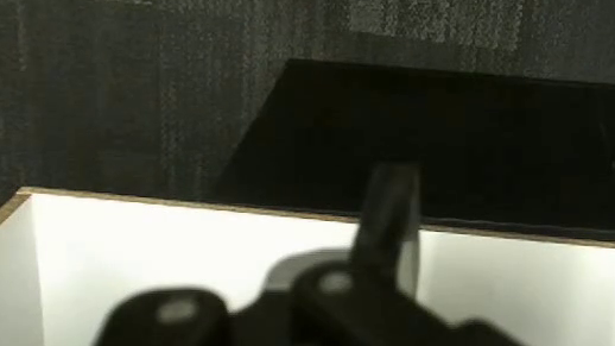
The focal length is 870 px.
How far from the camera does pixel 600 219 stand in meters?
0.801

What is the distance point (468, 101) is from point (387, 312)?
102.4 centimetres

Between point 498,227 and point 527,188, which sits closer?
point 498,227

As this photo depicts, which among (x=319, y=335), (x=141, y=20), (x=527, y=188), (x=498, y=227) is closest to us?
(x=319, y=335)

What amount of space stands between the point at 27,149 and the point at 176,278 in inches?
24.91

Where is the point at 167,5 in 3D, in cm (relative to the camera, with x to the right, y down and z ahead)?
(-18.8, -23.4, 127.7)

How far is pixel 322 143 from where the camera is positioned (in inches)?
38.34

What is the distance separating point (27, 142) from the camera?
139.6 cm

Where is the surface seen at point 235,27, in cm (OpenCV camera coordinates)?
(-9.6, -20.5, 127.1)

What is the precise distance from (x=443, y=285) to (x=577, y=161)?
0.783 ft

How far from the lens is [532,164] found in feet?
3.025

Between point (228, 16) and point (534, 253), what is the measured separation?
64.7 cm

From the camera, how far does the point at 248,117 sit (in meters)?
1.320

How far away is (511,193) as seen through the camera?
33.53 inches

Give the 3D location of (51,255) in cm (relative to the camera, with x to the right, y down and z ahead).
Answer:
(-22.6, 7.4, 85.9)

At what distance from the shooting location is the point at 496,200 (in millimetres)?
840

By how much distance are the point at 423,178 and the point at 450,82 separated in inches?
12.92

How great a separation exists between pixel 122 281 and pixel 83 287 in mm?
37

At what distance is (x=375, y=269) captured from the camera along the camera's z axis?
0.400 ft

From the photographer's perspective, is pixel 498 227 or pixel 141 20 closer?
pixel 498 227

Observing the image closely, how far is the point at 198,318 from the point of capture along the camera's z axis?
11.0cm

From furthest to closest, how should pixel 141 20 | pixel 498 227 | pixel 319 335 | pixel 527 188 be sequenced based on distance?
1. pixel 141 20
2. pixel 527 188
3. pixel 498 227
4. pixel 319 335

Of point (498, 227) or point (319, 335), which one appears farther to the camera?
point (498, 227)
